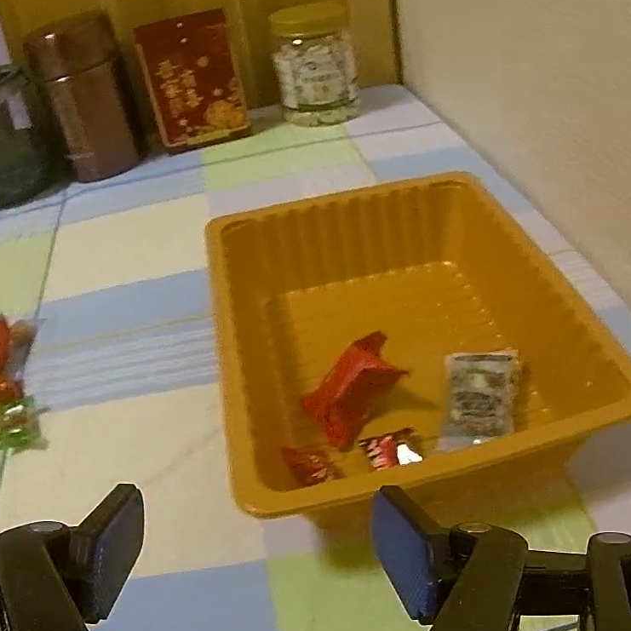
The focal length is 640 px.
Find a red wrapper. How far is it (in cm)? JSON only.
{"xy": [360, 376], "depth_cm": 36.6}
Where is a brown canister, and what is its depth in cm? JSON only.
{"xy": [71, 54], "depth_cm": 65.3}
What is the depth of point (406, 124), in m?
0.72
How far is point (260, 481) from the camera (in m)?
0.29
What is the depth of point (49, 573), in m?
0.08
